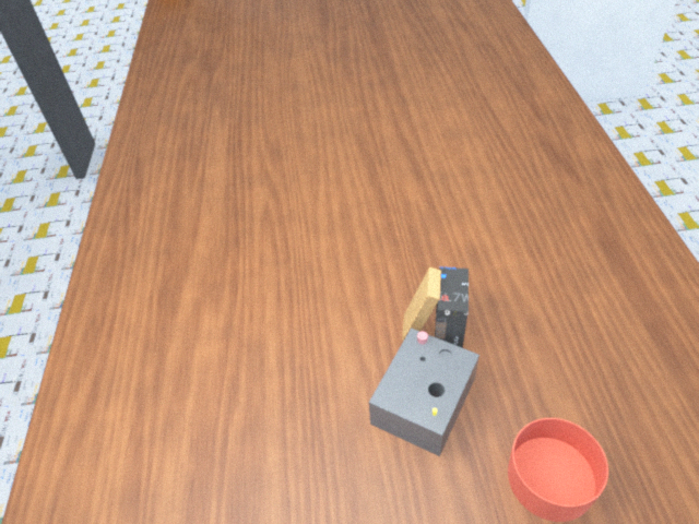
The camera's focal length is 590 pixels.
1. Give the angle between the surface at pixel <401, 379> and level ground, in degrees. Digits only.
0
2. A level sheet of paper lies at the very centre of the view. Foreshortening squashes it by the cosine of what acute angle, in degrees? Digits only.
43
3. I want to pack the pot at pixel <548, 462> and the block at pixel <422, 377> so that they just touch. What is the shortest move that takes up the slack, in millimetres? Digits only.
75
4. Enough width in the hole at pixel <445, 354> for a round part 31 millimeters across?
no
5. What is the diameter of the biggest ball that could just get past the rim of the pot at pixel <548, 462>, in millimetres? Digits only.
99
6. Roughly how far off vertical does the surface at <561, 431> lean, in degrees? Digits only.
2
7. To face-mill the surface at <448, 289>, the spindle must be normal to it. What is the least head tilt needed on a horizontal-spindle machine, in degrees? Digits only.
90
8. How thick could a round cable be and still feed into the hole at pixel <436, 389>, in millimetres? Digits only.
20
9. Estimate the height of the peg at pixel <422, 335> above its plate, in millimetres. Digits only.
10
